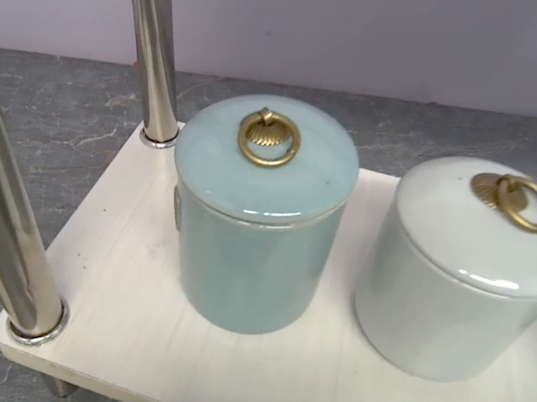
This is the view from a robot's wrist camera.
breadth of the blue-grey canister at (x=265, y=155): 7 centimeters
